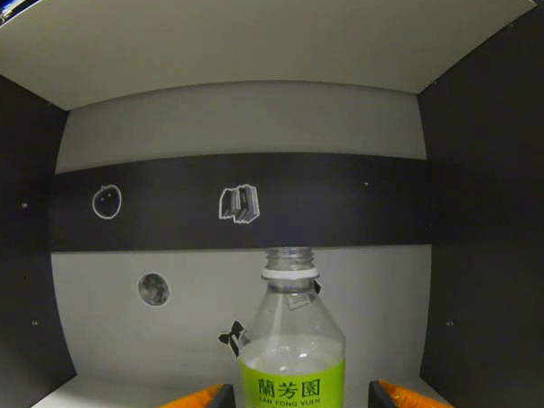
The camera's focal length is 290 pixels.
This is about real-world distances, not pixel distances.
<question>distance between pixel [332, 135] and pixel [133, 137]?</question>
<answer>0.244 meters</answer>
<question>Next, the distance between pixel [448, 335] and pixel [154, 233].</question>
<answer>0.360 meters</answer>
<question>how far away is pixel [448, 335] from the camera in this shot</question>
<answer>0.241 meters</answer>
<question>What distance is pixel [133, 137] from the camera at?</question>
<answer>0.329 meters</answer>
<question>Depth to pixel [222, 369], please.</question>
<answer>0.285 meters</answer>
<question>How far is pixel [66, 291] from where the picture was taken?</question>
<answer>0.297 meters</answer>
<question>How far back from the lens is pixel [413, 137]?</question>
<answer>0.331 meters</answer>
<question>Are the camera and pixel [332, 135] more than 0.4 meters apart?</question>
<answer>no</answer>
